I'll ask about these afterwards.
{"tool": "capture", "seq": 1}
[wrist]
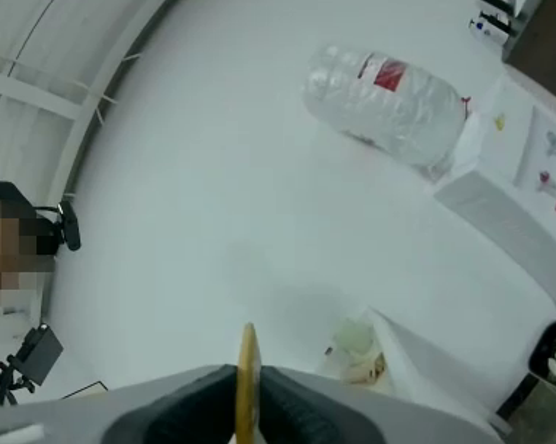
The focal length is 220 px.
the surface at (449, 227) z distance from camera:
62.6 centimeters
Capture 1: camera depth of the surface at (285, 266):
75.4 centimeters
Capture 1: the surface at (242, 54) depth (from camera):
93.3 centimeters
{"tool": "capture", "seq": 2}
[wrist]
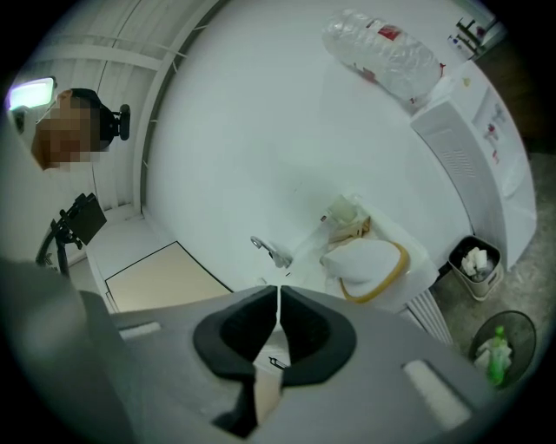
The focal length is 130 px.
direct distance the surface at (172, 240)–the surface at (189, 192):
84.9 centimeters
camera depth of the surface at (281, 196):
66.5 centimeters
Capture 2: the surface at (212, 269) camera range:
116.4 centimeters
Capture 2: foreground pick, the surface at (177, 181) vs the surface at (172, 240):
the surface at (177, 181)
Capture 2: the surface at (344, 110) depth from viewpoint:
42.8 centimeters
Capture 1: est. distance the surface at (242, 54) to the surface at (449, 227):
110.4 centimeters
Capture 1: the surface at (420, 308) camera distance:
61.3 centimeters
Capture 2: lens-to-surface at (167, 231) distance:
135.3 centimeters
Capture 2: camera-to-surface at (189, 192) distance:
94.5 centimeters
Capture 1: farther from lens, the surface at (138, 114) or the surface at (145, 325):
the surface at (138, 114)
